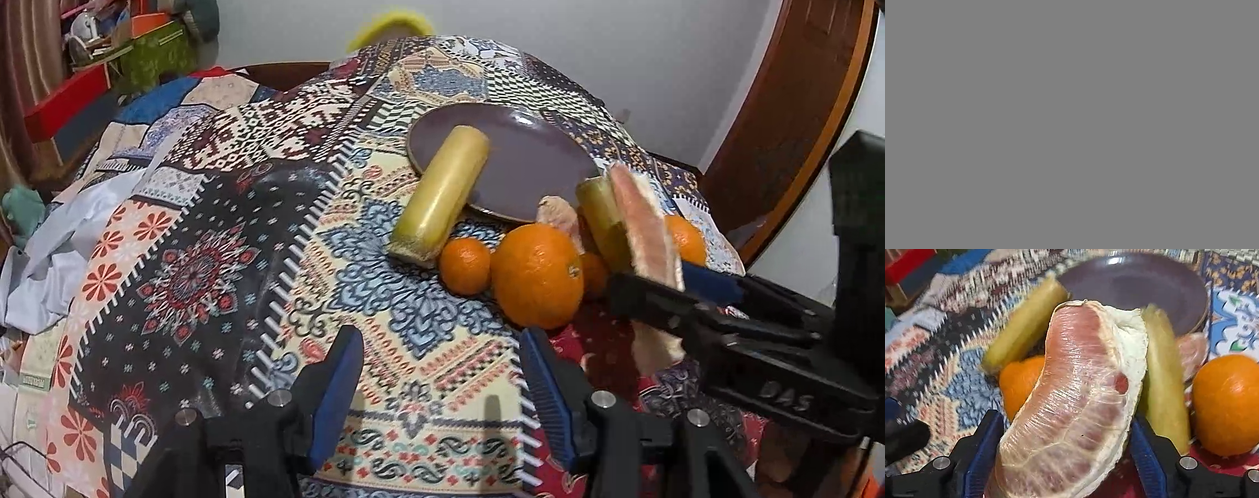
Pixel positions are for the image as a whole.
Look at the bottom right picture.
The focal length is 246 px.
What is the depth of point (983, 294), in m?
0.342
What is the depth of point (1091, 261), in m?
0.321
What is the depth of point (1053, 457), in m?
0.095
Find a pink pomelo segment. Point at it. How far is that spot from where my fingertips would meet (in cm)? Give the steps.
Where the fingertips would meet: pixel (1064, 423), depth ≈ 12.9 cm
Pink pomelo segment: pixel (1073, 406), depth ≈ 10.3 cm
Forward = object depth - fingertip depth = 10.3 - 12.9 = -2.6 cm
Right of the fingertips ≈ 0.4 cm
Down from the fingertips ≈ -1.5 cm
Straight-line distance = √(forward² + right² + down²) = √((-2.6)² + 0.4² + (-1.5)²) = 3.0 cm
